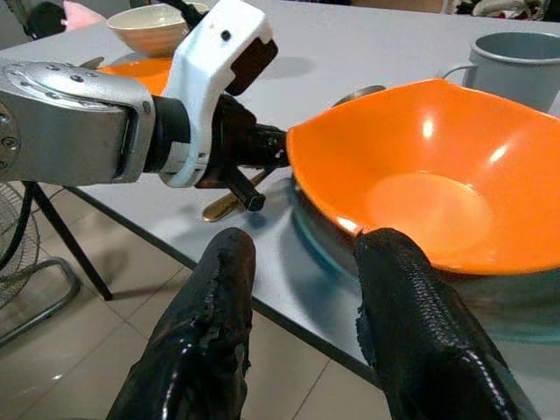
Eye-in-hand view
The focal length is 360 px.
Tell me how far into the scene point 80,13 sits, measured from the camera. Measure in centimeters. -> Roughly 107.9 cm from the viewpoint.
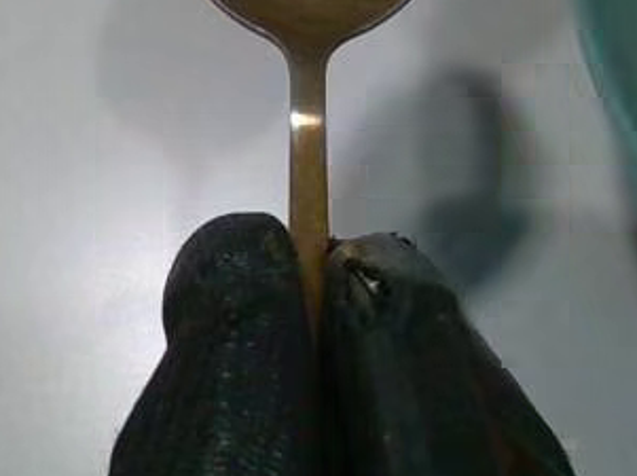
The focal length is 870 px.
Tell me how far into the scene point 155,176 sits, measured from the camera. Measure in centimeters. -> Roughly 16.9 cm from the viewpoint.
